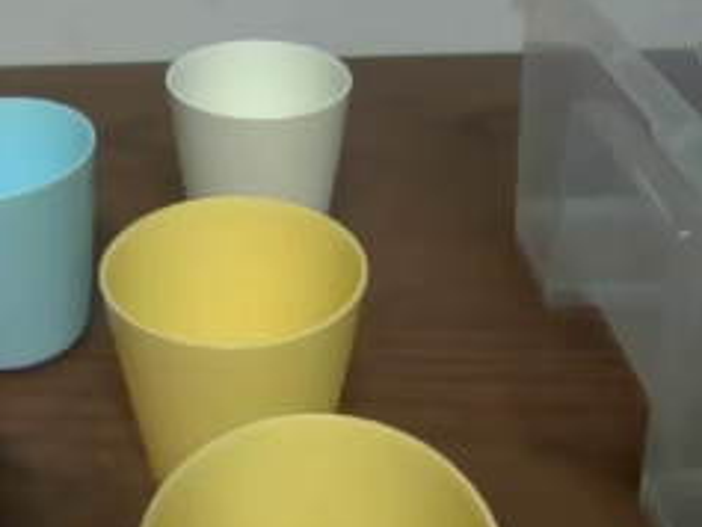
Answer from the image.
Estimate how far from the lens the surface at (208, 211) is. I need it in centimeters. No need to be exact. 31 cm
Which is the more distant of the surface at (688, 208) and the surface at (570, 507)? the surface at (570, 507)
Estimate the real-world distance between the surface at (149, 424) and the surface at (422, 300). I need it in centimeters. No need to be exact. 15 cm
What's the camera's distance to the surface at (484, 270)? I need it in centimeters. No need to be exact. 43 cm
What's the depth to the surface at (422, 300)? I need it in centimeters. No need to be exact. 41 cm
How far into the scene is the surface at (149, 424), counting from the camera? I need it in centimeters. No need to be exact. 29 cm
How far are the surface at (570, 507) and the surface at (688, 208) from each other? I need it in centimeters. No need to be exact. 12 cm
